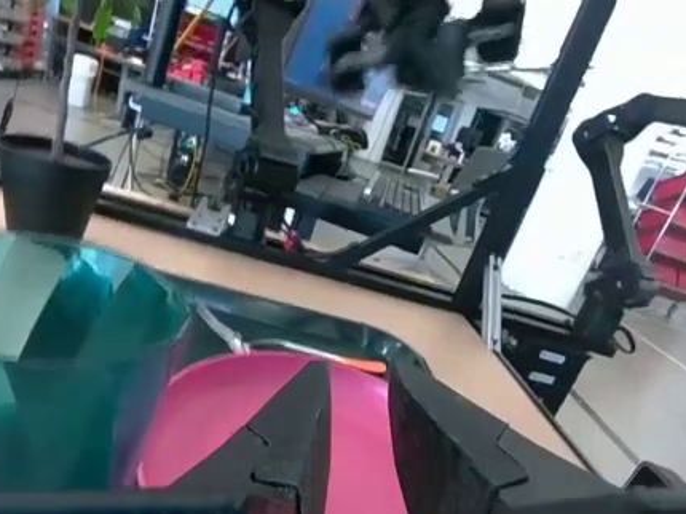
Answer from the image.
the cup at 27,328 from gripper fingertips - 5.7 in.
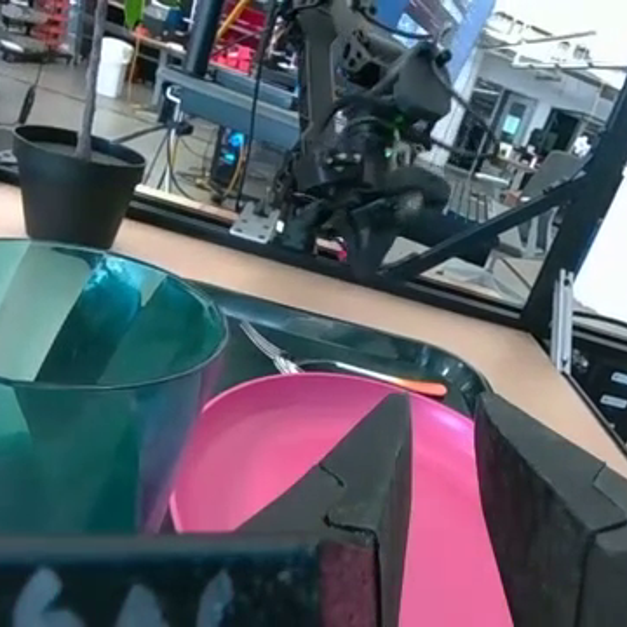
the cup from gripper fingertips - 6.0 in.
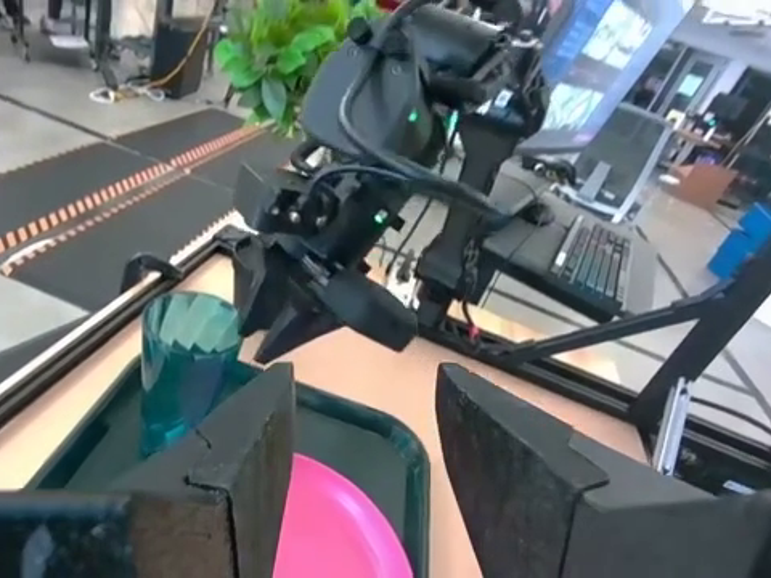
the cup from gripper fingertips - 15.1 in.
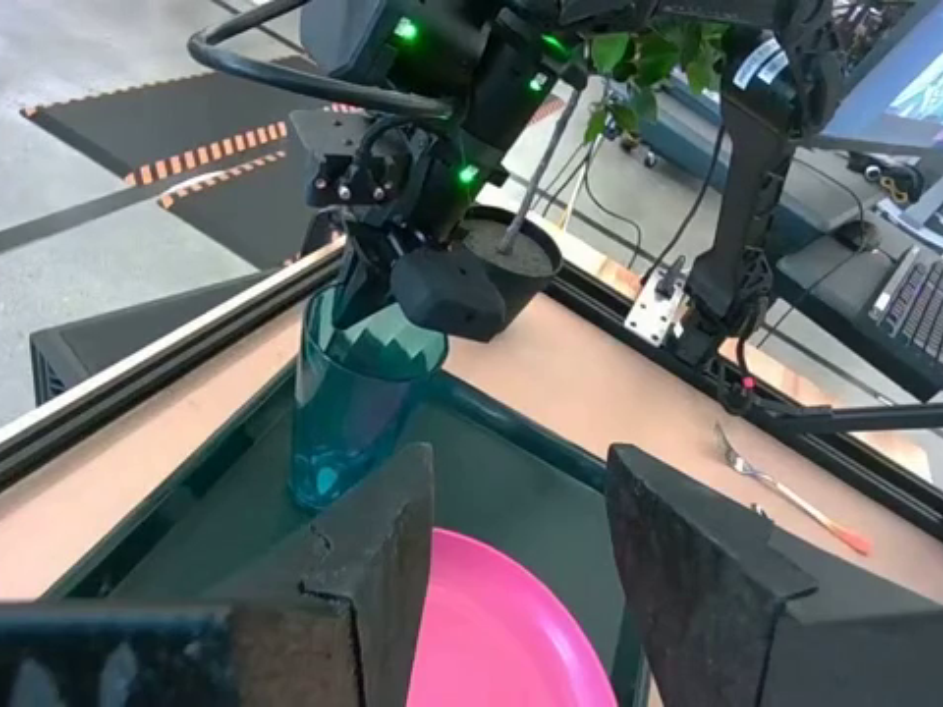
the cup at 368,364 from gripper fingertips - 12.8 in.
